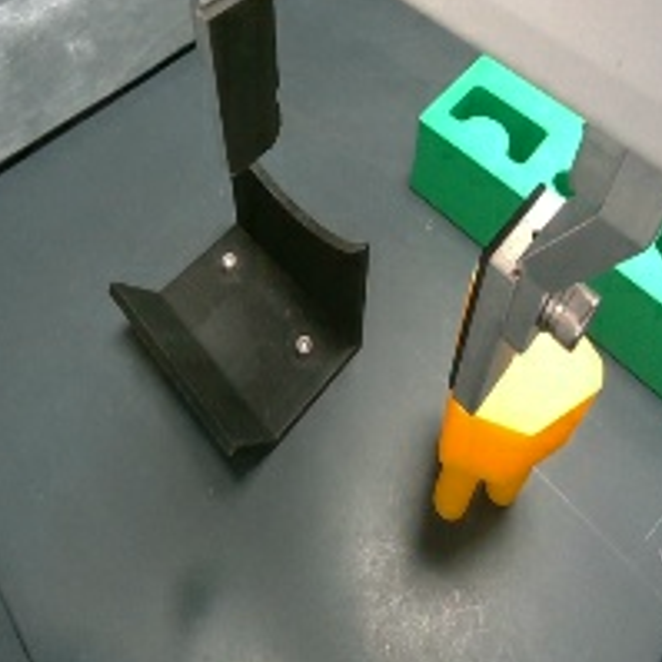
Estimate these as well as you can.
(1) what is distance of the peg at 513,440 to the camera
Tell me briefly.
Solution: Roughly 8.3in from the viewpoint.
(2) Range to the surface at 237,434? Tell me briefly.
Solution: Looks like 11.1in.
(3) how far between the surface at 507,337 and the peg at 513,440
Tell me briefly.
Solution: ~4.0in
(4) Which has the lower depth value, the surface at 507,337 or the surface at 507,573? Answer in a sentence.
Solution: Pretty sure it's the surface at 507,337.
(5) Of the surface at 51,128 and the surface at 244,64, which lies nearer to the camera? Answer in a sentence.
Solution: The surface at 244,64 sits closer.
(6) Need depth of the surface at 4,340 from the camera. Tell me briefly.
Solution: Close to 13.5in.
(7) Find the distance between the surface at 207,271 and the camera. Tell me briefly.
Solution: Around 14.3in.
